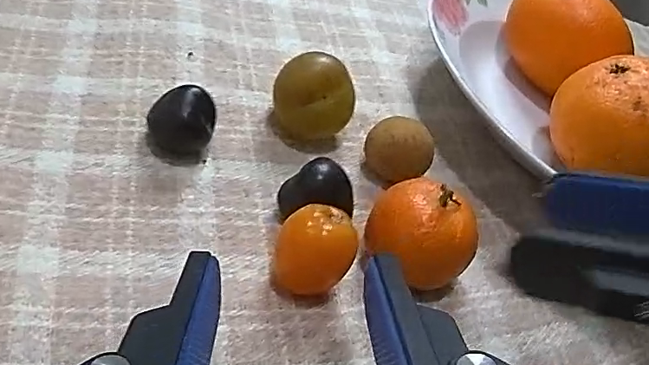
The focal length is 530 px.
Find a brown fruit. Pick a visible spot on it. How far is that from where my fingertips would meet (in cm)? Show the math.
Where the fingertips would meet: at (292, 269), depth ≈ 13.1 cm
Brown fruit: at (397, 153), depth ≈ 19.6 cm
Ahead = object depth - fingertip depth = 19.6 - 13.1 = 6.5 cm
Right of the fingertips ≈ 3.9 cm
Down from the fingertips ≈ -2.6 cm
Distance = √(ahead² + right² + down²) = √(6.5² + 3.9² + (-2.6)²) = 8.0 cm
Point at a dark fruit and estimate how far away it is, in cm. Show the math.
Pixel: (320, 181)
Opposite edges: (279, 189), (351, 185)
Size in the image = √((351 - 279)² + (189 - 185)²) = 72 px
Real size ≈ 2.4 cm
Distance = focal length × real size / size in the image = 530 × 2.4 / 72 = 17.7 cm
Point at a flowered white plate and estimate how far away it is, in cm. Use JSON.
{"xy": [464, 9], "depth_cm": 27.8}
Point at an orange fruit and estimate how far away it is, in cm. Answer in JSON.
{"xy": [628, 114], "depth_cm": 18.4}
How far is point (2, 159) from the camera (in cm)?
16.3
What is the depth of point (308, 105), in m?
0.197
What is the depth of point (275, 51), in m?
0.246
